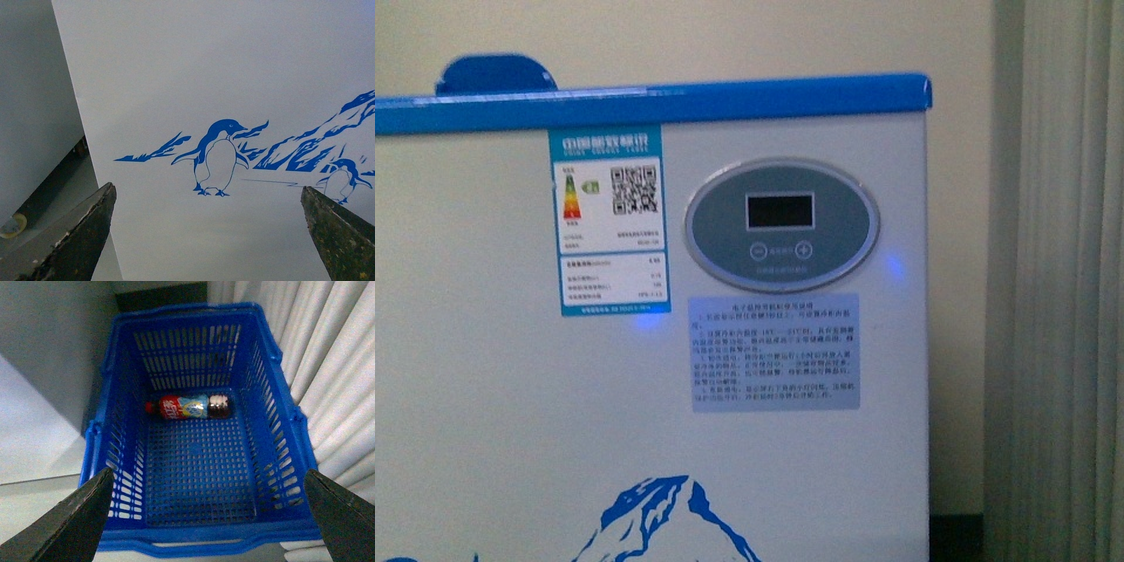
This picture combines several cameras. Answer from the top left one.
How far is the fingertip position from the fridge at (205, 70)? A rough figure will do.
167 mm

